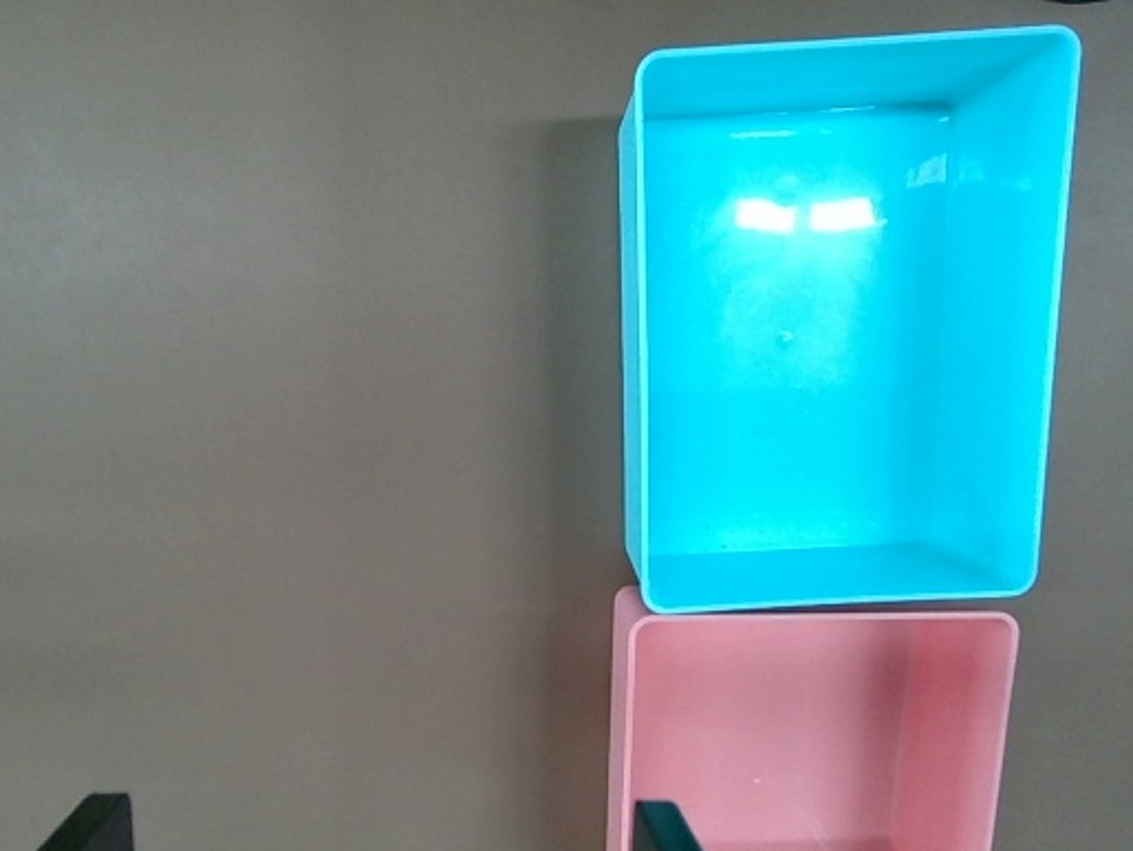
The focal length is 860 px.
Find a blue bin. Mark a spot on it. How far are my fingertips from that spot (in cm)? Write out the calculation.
Where the fingertips would meet: at (390, 821), depth ~ 16.4 cm
Blue bin: at (843, 51), depth ~ 46.3 cm
Ahead = object depth - fingertip depth = 46.3 - 16.4 = 29.9 cm
Right of the fingertips ~ 22.8 cm
Down from the fingertips ~ -31.1 cm
Distance = sqrt(ahead**2 + right**2 + down**2) = sqrt(29.9**2 + 22.8**2 + (-31.1)**2) = 48.8 cm
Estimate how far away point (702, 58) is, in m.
0.466
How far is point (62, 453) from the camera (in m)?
0.604
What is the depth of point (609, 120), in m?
0.560
